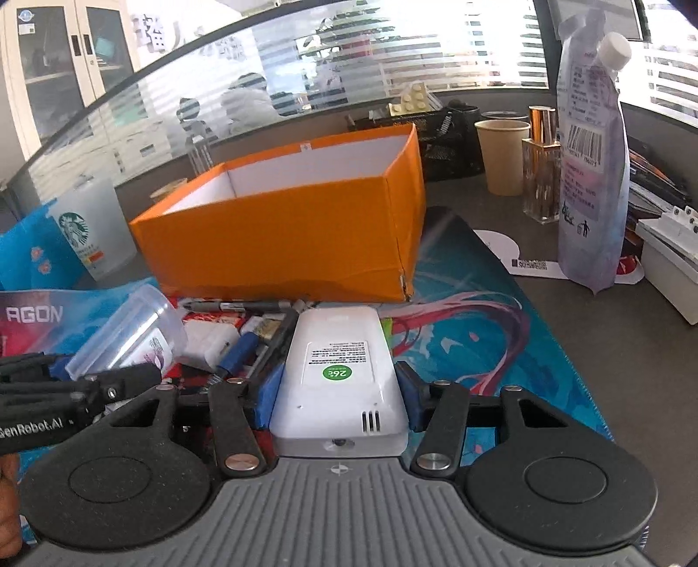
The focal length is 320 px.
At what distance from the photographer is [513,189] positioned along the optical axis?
36.2cm

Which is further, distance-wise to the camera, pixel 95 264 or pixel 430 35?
pixel 95 264

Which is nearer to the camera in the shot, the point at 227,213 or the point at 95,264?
the point at 227,213

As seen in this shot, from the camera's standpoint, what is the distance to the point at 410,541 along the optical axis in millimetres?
37

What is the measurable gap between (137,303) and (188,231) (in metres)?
0.113

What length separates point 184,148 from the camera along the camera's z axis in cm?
56.3

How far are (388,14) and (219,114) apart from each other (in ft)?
1.173

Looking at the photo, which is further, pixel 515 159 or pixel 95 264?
pixel 95 264

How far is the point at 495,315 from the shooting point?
21.3 cm

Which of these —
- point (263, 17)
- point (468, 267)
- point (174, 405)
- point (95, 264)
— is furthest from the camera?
point (95, 264)

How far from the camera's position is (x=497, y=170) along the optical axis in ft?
1.173

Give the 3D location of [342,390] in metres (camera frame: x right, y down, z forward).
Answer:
(0.002, 0.035, 0.111)

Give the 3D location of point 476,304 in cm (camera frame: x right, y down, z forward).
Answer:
(10.5, 1.1, 22.8)

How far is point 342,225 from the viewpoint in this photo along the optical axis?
0.222 meters

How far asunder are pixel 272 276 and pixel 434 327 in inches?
5.38

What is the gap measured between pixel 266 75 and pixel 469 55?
1.178 ft

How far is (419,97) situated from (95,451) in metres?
0.580

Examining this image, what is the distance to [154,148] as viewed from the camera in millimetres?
560

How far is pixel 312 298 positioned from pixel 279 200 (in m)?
0.087

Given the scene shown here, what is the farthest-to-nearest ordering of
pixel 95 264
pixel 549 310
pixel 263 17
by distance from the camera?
1. pixel 95 264
2. pixel 263 17
3. pixel 549 310

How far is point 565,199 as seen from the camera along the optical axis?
207mm

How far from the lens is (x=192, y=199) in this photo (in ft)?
1.282

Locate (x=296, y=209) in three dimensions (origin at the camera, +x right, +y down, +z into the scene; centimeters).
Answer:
(-2.8, -5.6, 22.3)
